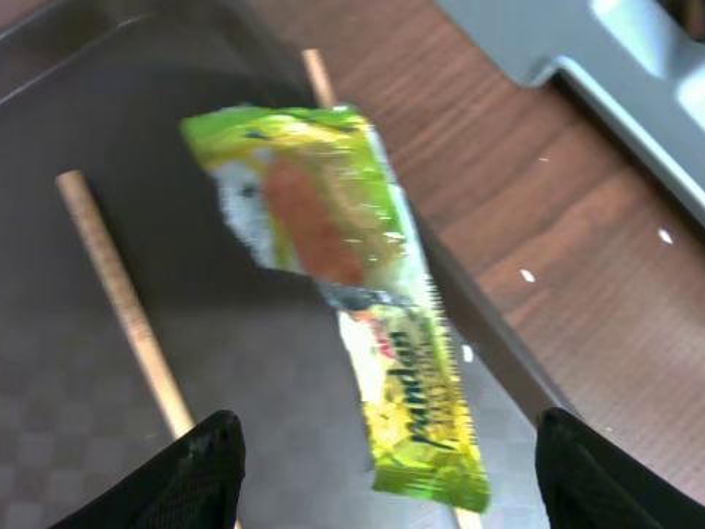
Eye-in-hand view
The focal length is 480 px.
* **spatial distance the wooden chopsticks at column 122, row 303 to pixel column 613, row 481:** 7.2 inches
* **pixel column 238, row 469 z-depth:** 3.8 inches
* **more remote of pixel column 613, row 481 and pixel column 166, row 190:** Pixel column 166, row 190
